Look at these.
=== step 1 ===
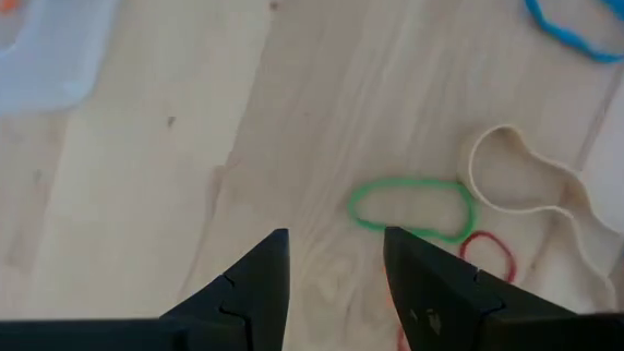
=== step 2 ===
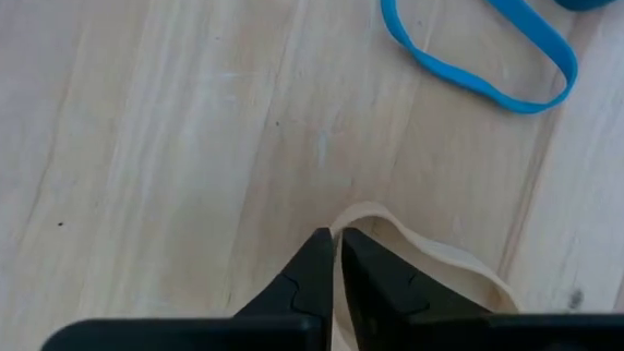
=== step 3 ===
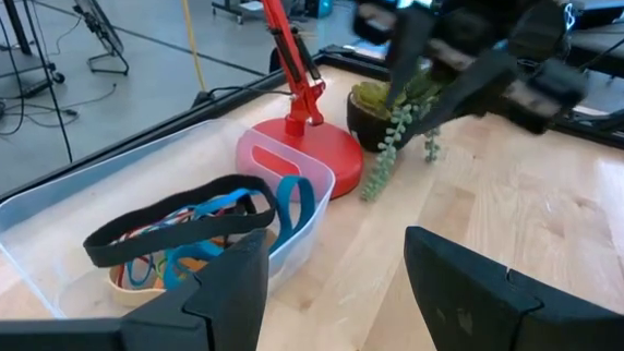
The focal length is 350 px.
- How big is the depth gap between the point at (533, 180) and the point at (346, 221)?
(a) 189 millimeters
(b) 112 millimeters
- b
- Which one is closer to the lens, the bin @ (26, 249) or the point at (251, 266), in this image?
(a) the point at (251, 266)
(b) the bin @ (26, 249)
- a
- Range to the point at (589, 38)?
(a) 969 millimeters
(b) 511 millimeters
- a
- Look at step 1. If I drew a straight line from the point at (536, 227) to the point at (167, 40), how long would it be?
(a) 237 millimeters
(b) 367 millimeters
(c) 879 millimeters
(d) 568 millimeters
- a
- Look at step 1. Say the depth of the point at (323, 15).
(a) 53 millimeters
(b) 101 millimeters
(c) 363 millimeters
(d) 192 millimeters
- d
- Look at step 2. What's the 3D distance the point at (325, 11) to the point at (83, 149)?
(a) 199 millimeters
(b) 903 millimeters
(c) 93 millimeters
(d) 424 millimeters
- c
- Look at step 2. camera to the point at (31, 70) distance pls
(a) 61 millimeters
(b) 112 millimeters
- b
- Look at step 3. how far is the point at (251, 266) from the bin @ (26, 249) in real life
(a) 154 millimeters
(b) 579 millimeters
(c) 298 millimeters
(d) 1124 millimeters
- c
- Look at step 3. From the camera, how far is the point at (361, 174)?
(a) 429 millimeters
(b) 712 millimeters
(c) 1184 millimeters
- a
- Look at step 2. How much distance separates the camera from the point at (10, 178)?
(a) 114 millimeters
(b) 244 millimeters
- a
